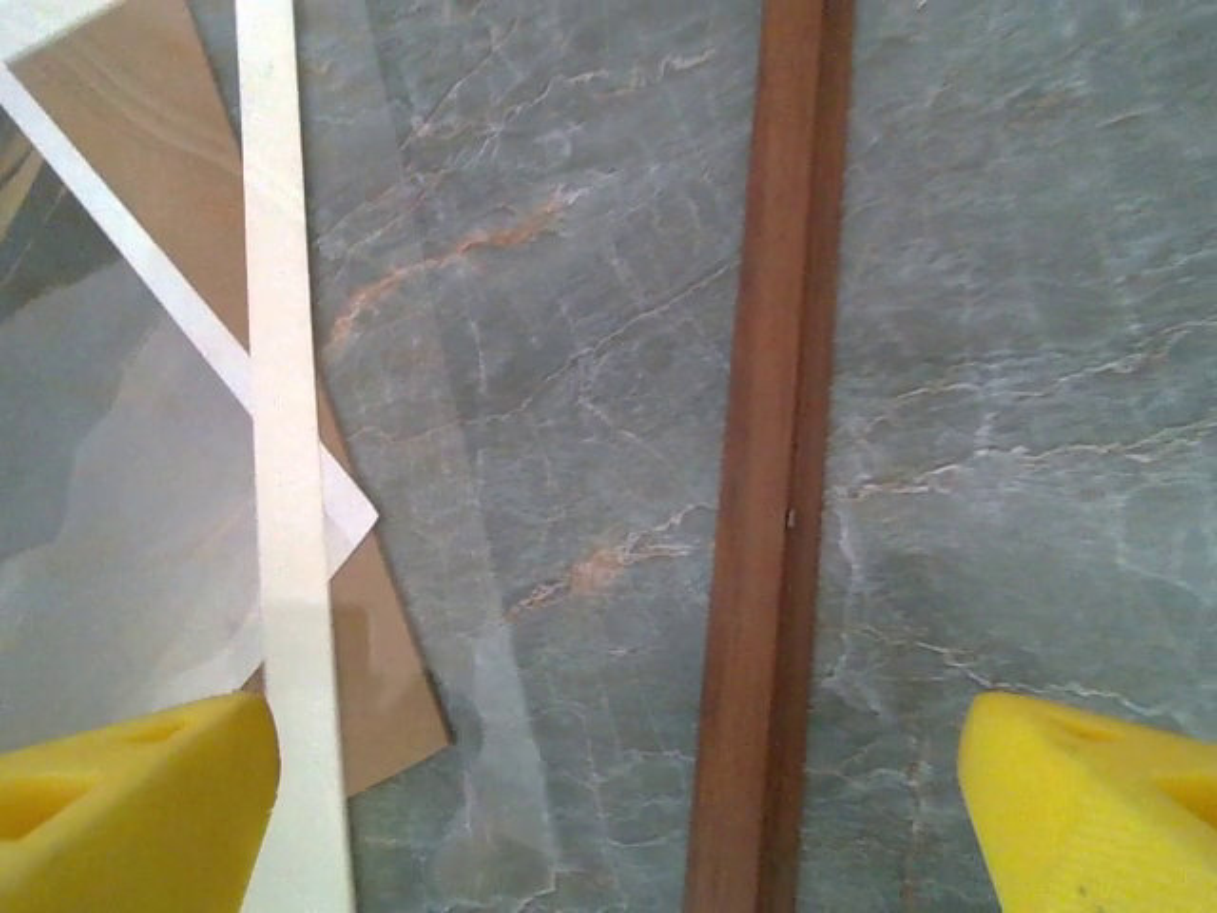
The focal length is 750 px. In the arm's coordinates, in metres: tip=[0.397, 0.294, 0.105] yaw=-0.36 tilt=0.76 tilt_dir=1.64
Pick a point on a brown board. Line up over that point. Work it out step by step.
Brown board: at (767, 541)
Where the gripper would land: (739, 684)
Offset right in the picture ≈ 0.008 m
Offset up in the picture ≈ 0.030 m
Picture right, in the arm's axes = (cos(yaw), sin(yaw)) = (cos(-0.36), sin(-0.36)) = (0.936, -0.352)
Picture up, in the arm's axes = (-sin(yaw), cos(yaw)) = (0.352, 0.936)
Move = offset right × picture right + offset up × picture up = 0.008 × (0.936, -0.352) + 0.030 × (0.352, 0.936) = (0.018, 0.025) m
New position = tip + move = (0.397, 0.294) + (0.018, 0.025) = (0.415, 0.319) m
Length of the move = √(0.018² + 0.025²) = 0.031 m
Already lined up (within 0.02 m)? 0.031 ≥ 0.02, so no
